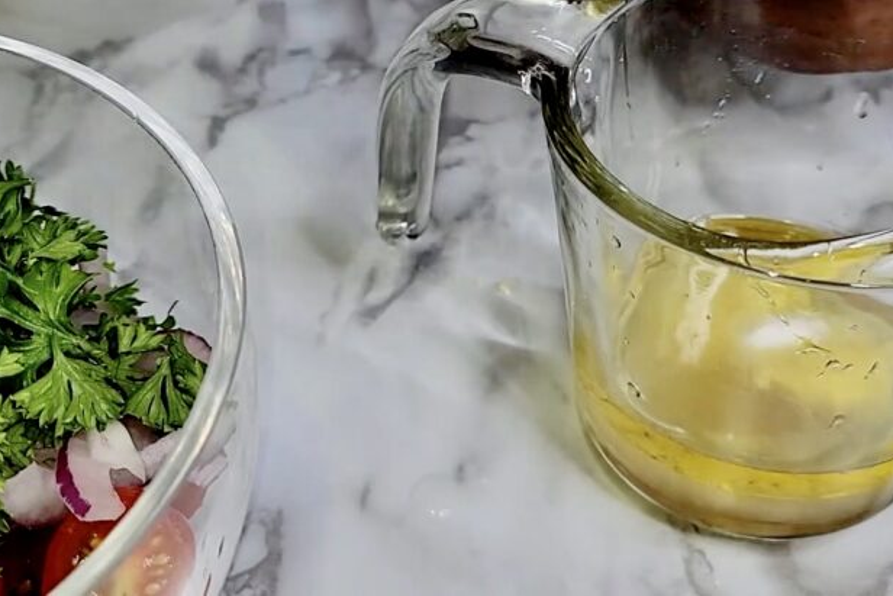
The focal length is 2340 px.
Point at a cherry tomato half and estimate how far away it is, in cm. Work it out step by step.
Position in the image: (139, 566)
Edges: (45, 556), (194, 551)
Size in the image = √((194 − 45)² + (556 − 551)²) = 149 px
Actual size ≈ 2.6 cm
Distance from the camera = focal length × actual size ÷ size in the image = 2340 × 2.6 ÷ 149 = 40.8 cm
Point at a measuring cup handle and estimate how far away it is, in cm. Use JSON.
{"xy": [474, 52], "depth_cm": 43.2}
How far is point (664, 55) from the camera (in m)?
0.46
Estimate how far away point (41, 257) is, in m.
0.43
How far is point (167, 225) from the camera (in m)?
0.46
